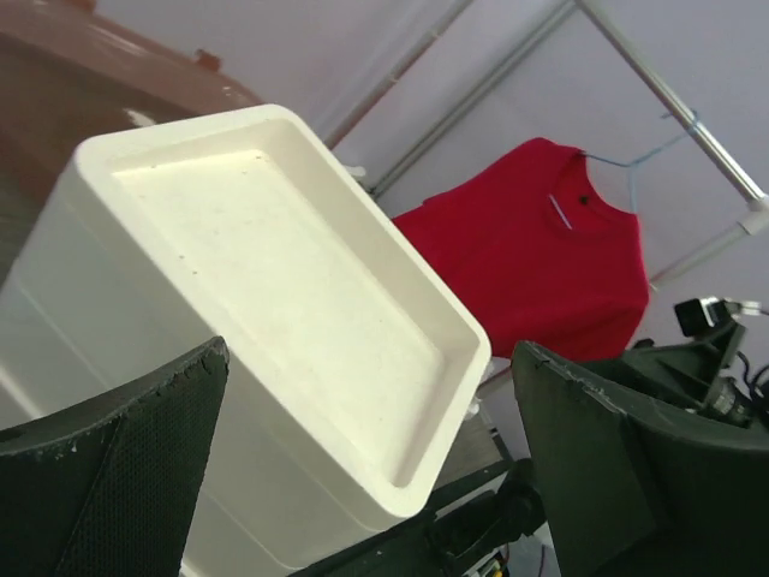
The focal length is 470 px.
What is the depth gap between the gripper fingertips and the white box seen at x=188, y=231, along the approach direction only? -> About 124 millimeters, forward only.
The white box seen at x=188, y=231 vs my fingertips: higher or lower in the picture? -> In the picture, the white box seen at x=188, y=231 appears higher than the fingertips.
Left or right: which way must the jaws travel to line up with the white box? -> Left, that's it.
